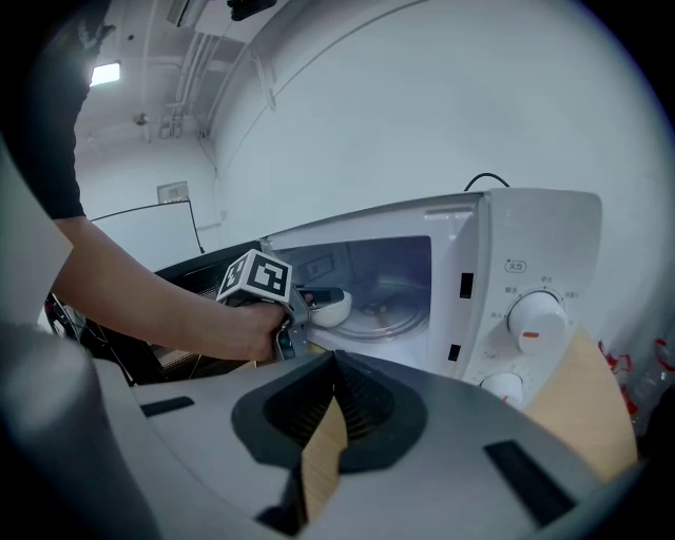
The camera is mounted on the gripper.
camera proximity the surface at column 459, row 215 vs the surface at column 288, row 140 = The surface at column 459, row 215
the surface at column 458, row 287 depth from viewpoint = 11.5 cm
nearest to cam (the surface at column 238, row 205|the surface at column 481, row 223) = The surface at column 481, row 223
the surface at column 248, row 266 distance to camera = 18.4 cm
